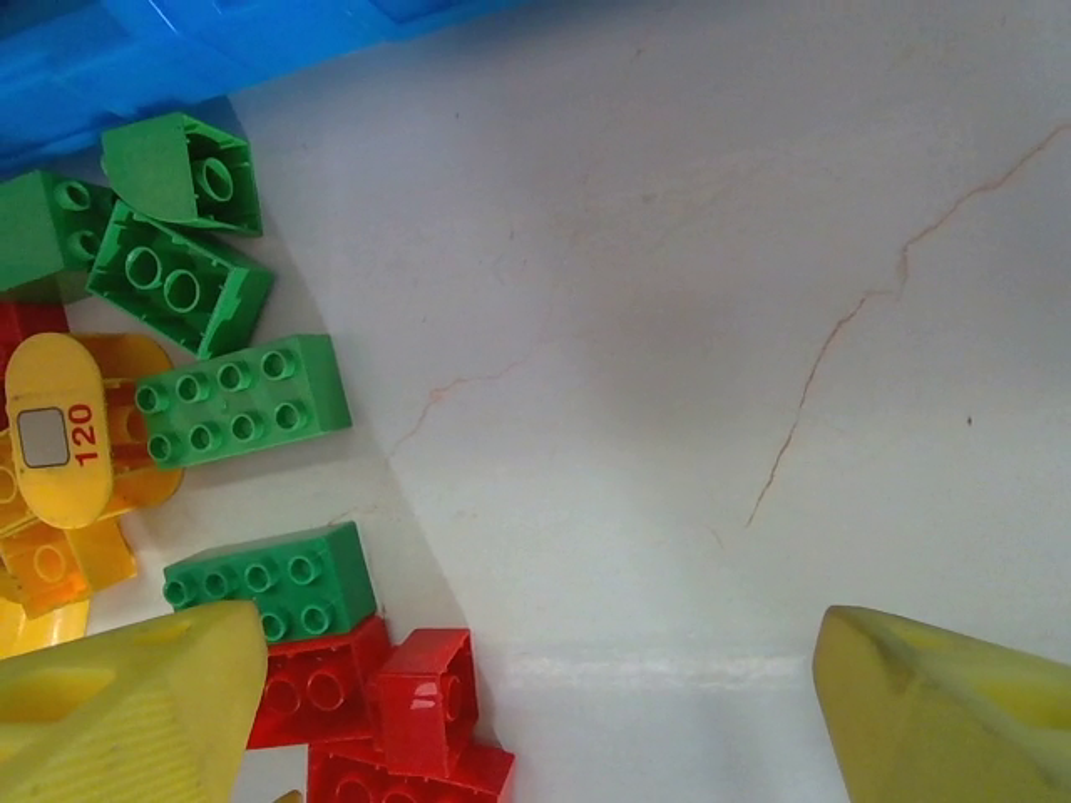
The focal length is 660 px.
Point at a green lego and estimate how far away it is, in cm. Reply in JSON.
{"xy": [198, 291], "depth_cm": 20.1}
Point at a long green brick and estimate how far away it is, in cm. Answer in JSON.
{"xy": [307, 577], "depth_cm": 20.2}
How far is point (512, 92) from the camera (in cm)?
19.6
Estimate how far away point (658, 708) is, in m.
0.202
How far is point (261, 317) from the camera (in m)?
0.221
